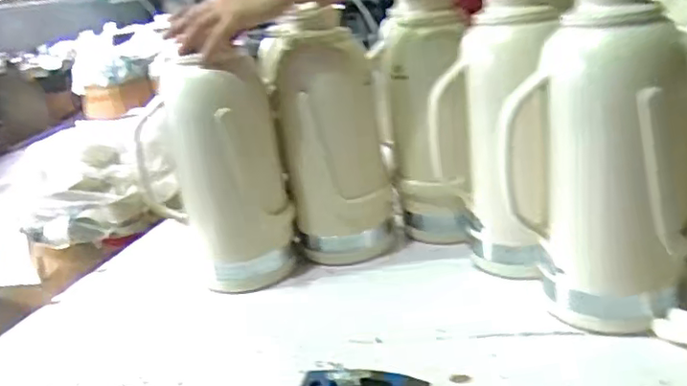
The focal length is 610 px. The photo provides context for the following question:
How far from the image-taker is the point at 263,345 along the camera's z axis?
2.508 feet

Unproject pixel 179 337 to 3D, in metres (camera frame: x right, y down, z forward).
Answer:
(-0.217, 0.192, 0.800)

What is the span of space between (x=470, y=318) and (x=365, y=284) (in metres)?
0.171

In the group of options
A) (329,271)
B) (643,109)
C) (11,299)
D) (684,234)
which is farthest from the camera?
(11,299)

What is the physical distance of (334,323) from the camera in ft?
2.599

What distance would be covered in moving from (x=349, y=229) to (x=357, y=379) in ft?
1.060

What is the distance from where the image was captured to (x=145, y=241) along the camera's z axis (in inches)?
40.38

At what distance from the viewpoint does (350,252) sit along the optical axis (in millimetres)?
943

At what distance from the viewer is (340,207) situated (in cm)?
91.2

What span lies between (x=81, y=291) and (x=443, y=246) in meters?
0.559

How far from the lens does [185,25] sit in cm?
78.4

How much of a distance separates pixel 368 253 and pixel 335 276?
74 mm

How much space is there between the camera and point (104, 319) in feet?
2.832

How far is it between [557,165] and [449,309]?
23.8 cm

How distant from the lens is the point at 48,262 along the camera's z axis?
1.640 metres

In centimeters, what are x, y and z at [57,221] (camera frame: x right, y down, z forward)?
(-75.1, 7.6, 158.8)

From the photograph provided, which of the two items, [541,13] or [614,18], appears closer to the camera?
[614,18]

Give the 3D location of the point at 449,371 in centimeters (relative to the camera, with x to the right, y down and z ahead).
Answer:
(11.7, 19.6, 66.4)

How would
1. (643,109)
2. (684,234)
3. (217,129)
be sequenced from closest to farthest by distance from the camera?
1. (643,109)
2. (684,234)
3. (217,129)

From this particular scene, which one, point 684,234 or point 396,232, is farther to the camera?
point 396,232

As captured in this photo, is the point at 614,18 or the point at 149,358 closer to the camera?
the point at 614,18

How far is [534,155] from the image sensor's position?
0.678m

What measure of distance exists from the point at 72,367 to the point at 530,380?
0.557 meters
